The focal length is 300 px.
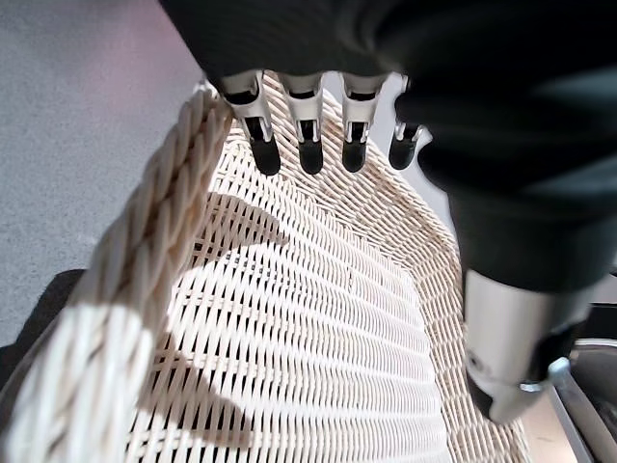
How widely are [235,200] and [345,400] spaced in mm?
153

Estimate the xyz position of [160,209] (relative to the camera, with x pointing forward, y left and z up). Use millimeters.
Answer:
(86, 44, 11)

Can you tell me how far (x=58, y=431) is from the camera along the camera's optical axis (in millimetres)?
60

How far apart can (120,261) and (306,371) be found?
14.2 centimetres

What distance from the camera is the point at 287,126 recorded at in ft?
0.736

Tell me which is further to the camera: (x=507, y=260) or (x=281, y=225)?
(x=281, y=225)

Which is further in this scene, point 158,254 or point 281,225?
point 281,225

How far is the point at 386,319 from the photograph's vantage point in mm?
272

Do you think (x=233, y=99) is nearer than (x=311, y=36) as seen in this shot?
No

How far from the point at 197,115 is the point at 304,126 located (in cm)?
4.2

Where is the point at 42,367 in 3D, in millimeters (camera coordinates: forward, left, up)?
(63, 57, -25)

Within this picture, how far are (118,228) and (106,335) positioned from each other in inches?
1.08

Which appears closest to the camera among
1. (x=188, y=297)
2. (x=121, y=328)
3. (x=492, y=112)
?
(x=492, y=112)

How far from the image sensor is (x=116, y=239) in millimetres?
78

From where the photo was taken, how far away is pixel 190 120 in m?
0.103

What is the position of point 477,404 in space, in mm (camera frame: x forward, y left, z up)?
(91, -49, -47)

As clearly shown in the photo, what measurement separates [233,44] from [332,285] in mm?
185

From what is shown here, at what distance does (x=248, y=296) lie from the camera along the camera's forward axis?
178 millimetres

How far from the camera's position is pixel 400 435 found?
22.8cm

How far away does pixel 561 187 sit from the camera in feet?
0.159

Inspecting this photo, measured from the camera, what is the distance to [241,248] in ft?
0.616

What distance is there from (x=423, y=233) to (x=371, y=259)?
2.57 inches

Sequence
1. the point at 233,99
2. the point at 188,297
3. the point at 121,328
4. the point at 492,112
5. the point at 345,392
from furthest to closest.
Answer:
the point at 345,392 > the point at 188,297 > the point at 233,99 > the point at 121,328 > the point at 492,112
